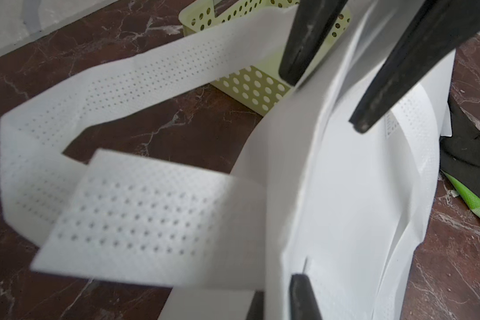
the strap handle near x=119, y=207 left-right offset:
3.7 cm to the left
